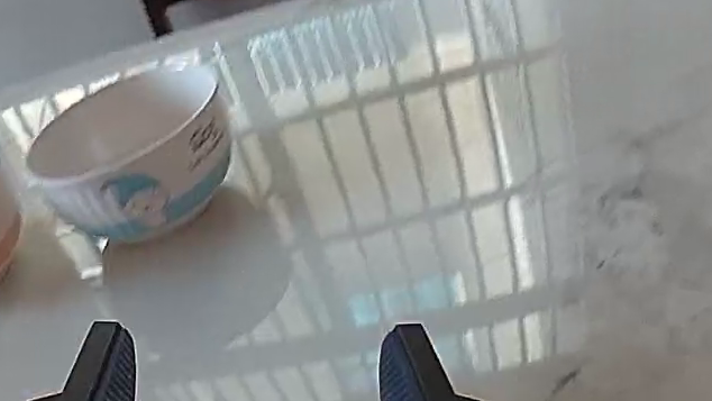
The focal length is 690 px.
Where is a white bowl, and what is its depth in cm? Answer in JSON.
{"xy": [152, 158], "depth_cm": 31.4}
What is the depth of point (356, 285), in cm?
28.0
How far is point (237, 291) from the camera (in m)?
0.30
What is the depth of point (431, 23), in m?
0.47
